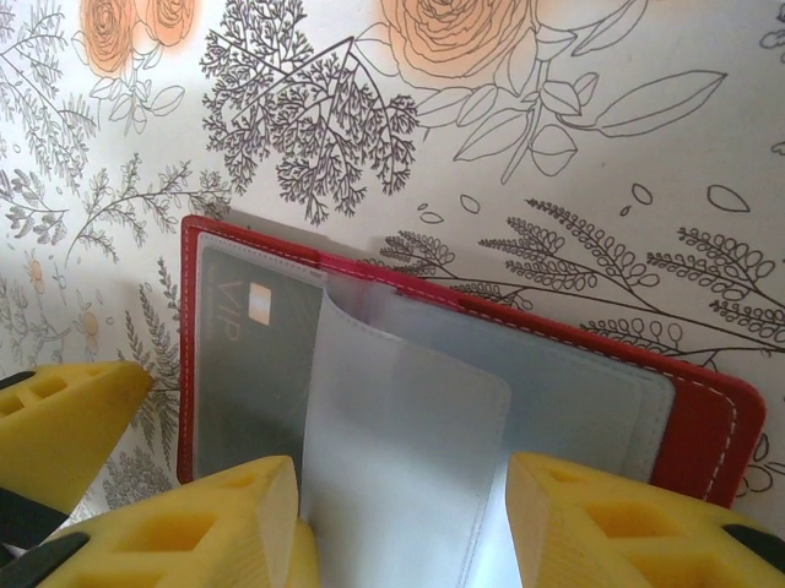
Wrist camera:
If the robot turned its wrist camera as little as possible so that the black credit card at (258, 312) ended up dead centre, would it turn left or right? Answer: left
Suppose a sheet of paper hides the photo's left half. Would most of the black credit card at (258, 312) be hidden? Answer: yes
